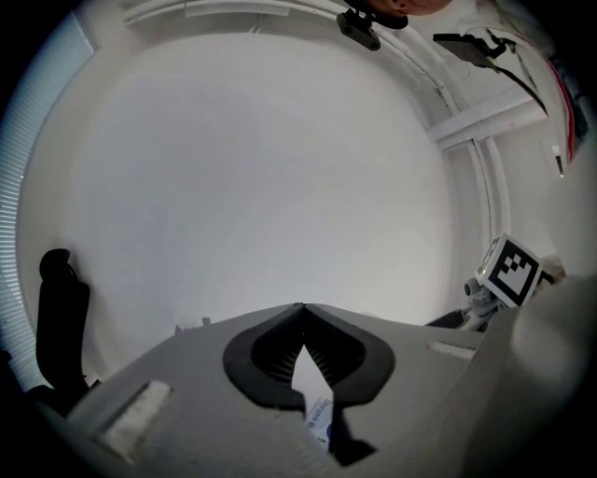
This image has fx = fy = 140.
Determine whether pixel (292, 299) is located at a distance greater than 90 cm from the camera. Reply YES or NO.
NO
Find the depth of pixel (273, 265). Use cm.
46.0
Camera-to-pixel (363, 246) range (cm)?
56.1
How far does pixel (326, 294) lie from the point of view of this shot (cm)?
51.5
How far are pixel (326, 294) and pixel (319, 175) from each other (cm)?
45.7
